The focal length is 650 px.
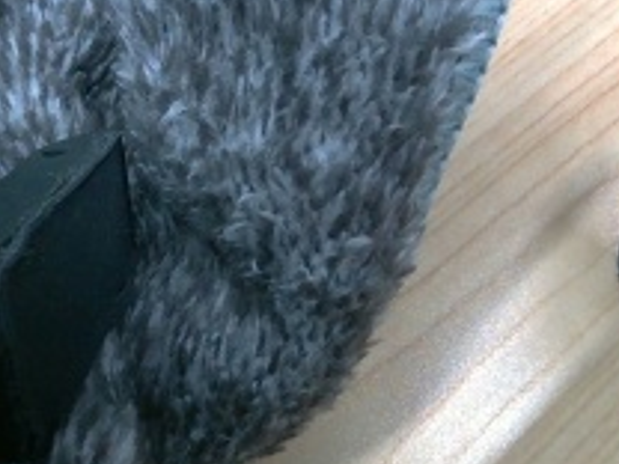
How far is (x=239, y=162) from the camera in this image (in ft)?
0.27

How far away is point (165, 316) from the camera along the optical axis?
0.304ft

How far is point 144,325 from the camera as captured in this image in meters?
0.09

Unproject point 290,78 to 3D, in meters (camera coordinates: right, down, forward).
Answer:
(-0.002, -0.018, 0.075)

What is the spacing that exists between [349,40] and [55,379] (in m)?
0.05

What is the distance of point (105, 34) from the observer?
4.43 inches

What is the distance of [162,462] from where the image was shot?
0.313 ft

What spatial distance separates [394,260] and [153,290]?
37mm

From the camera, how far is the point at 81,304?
0.09 m

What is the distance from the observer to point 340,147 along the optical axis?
74 mm

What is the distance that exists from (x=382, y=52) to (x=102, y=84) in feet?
0.21

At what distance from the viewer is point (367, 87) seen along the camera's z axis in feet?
0.23

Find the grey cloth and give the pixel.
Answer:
(162, 60)

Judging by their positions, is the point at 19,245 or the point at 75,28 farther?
the point at 75,28

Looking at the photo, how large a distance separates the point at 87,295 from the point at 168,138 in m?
0.02

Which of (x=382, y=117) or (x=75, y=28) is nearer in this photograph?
(x=382, y=117)

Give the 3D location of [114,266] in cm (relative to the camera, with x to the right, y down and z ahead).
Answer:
(-2.8, 0.5, 9.4)
